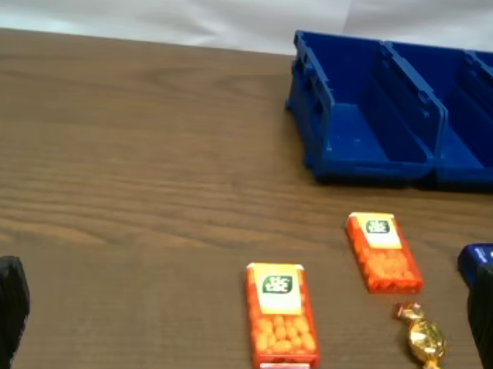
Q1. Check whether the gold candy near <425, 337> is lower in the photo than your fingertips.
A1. Yes.

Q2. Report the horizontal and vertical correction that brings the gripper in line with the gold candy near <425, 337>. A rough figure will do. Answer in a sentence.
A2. Translate 0.10 m to the right and 0.16 m down.

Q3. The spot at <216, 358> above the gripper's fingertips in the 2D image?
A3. No.

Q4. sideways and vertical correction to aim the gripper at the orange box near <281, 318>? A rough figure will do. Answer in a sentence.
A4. I'd say 0.02 m to the right and 0.15 m down.

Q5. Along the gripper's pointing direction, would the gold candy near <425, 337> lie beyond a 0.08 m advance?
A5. Yes.

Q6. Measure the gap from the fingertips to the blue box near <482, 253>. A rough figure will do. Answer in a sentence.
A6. Distance is 0.29 m.

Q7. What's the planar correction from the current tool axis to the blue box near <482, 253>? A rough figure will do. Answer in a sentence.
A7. To line the gripper up with the blue box near <482, 253> in its own frame, it should move 0.16 m to the right and 0.16 m down.

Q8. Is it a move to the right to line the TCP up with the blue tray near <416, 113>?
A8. Yes.

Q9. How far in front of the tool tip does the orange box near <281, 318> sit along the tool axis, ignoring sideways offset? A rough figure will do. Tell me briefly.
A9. 0.12 m more.

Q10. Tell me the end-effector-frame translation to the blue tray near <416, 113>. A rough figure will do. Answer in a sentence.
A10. In the end effector's own frame, reaching the blue tray near <416, 113> takes a move of 0.14 m to the right, 0.10 m down and 0.30 m forward.

